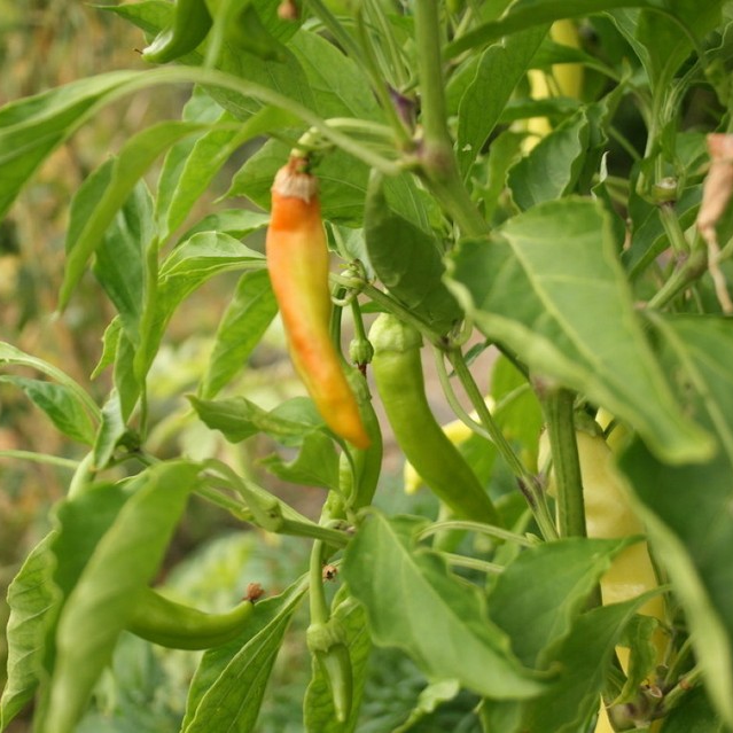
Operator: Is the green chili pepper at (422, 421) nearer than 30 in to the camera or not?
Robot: Yes
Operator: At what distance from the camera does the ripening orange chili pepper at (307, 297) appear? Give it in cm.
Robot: 51.4
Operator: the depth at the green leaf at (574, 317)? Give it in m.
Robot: 0.428
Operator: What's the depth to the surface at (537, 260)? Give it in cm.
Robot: 45.1
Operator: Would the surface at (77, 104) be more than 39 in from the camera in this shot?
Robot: No
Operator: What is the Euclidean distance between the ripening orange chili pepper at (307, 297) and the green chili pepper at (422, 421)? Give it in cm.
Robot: 10.5
